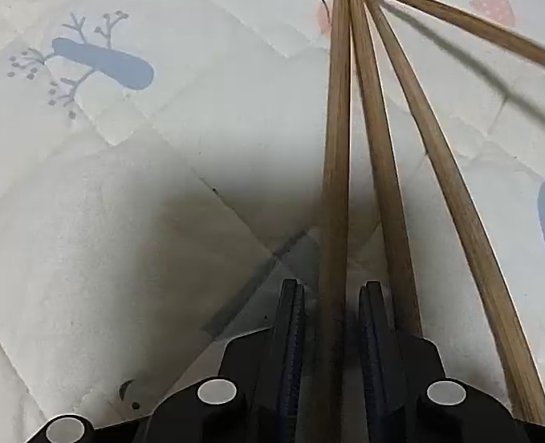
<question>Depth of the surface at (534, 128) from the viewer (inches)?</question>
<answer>6.8 inches</answer>
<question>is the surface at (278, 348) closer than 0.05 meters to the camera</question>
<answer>no</answer>
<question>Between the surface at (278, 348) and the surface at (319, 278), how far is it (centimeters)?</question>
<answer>3.9 centimeters</answer>
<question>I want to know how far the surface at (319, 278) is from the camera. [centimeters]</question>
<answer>13.3 centimeters</answer>
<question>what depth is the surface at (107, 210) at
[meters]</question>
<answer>0.137 meters</answer>
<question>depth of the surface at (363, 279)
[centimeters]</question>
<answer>13.4 centimeters</answer>
